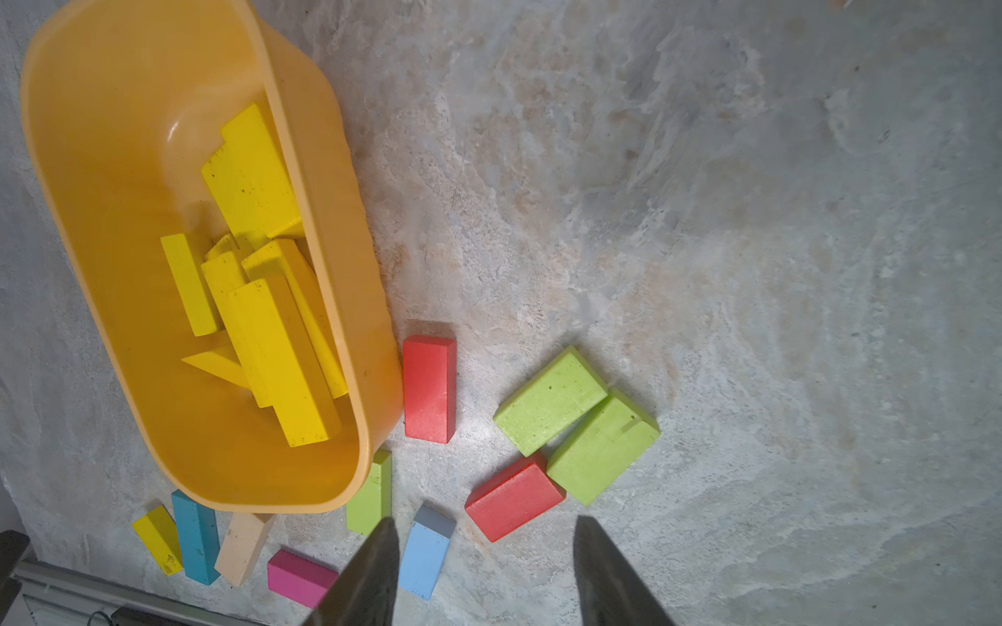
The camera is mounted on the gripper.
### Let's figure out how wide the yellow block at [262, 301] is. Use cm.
3.1

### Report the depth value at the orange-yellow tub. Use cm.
19.3

